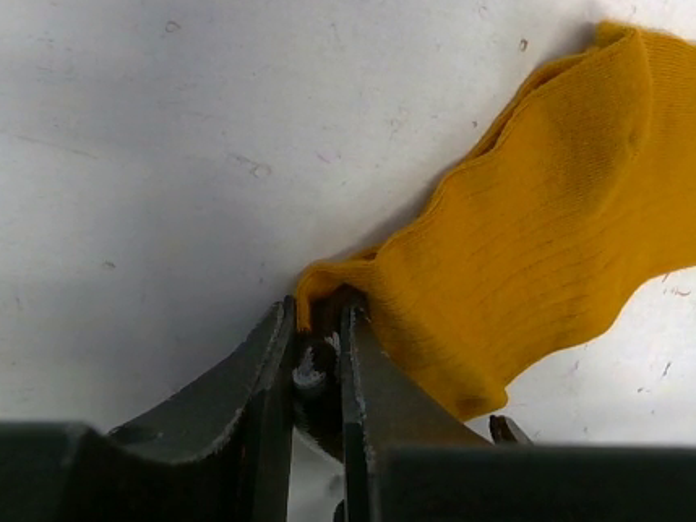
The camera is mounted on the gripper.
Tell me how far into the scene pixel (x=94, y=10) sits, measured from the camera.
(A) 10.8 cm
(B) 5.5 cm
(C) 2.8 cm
(A) 10.8 cm
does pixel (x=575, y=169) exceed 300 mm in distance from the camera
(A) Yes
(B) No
(B) No
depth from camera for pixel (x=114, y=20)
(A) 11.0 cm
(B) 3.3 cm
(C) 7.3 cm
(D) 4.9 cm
(A) 11.0 cm
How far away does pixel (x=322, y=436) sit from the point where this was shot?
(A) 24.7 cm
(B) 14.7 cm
(B) 14.7 cm
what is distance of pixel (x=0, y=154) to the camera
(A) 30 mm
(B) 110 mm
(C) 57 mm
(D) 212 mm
(B) 110 mm
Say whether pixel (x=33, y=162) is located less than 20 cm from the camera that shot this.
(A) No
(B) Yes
(B) Yes
